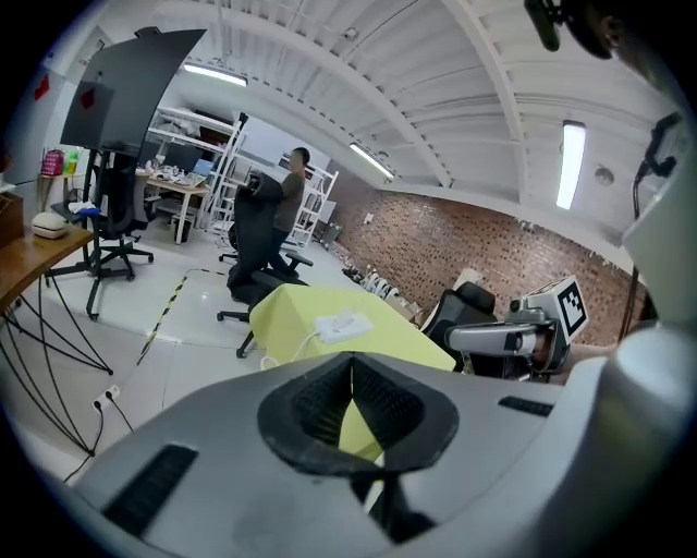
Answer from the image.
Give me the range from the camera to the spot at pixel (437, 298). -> 2.64 metres.
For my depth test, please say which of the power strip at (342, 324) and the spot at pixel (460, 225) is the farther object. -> The spot at pixel (460, 225).
